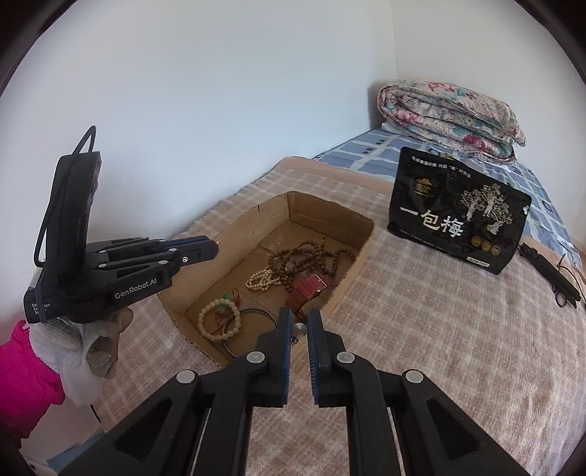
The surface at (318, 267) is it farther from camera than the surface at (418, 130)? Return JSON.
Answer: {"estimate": false}
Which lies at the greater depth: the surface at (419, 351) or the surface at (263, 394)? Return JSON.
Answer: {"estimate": "surface at (419, 351)"}
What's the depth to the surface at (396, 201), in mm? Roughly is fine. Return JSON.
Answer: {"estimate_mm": 326}
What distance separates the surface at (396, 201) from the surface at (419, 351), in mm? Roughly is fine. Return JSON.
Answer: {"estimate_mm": 226}
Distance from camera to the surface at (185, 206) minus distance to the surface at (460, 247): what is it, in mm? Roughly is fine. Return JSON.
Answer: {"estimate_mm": 134}
